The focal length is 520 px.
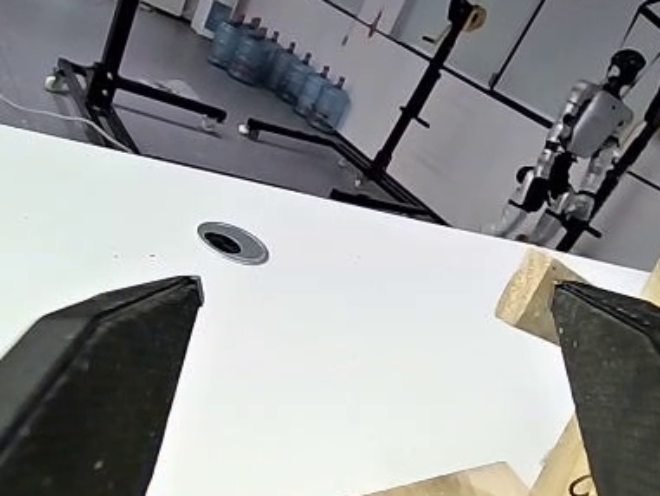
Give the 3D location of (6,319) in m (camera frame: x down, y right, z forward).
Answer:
(0.034, -0.152, 0.269)

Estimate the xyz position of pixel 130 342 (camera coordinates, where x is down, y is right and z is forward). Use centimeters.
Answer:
(1.3, -2.7, 7.6)

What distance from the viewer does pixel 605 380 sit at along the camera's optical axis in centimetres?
7.4

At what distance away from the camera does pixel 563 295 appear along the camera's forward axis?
91 mm

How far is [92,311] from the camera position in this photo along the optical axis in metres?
0.074

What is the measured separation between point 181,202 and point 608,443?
421 millimetres

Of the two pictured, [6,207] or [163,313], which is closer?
[163,313]

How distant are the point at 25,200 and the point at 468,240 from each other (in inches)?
21.58

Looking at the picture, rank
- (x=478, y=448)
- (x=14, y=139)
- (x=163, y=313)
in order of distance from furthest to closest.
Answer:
(x=14, y=139) → (x=478, y=448) → (x=163, y=313)

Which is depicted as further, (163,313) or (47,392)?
(163,313)

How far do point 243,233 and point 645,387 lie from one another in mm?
404

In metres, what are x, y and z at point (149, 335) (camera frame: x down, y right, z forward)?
(0.013, -0.026, 0.081)

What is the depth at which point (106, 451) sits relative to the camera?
7.0 centimetres

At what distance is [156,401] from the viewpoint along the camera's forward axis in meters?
0.083

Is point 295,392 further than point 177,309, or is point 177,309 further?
point 295,392

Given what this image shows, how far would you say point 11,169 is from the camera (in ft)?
1.264

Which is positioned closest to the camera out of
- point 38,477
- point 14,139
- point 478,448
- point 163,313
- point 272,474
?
point 38,477

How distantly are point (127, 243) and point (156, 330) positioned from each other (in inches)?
11.97

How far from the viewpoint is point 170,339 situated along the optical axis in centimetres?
8.7

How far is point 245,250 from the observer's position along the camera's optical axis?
428 mm

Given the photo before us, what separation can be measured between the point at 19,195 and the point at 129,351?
1.105 feet

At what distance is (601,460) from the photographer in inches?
2.93

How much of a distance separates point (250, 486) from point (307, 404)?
0.068 meters
